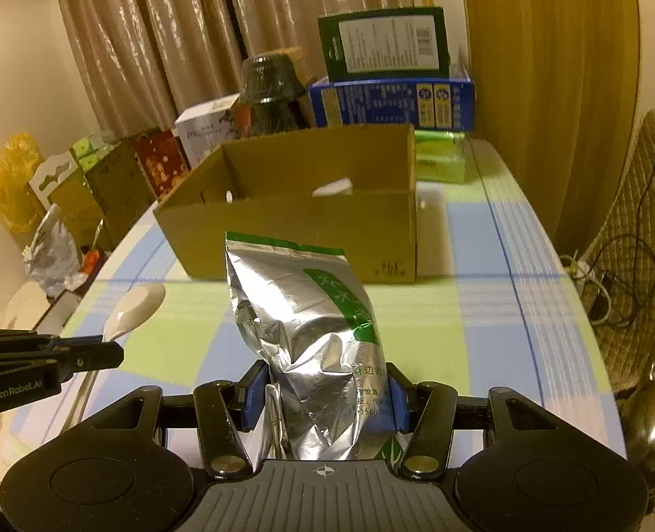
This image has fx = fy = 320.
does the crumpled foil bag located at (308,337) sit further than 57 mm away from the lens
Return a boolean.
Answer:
true
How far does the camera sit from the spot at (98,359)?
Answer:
about 177 mm
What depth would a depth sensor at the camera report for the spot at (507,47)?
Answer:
about 532 mm
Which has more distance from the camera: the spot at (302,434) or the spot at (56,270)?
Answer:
the spot at (56,270)
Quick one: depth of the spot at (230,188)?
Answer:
about 589 mm
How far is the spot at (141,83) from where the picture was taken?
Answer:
about 1384 mm
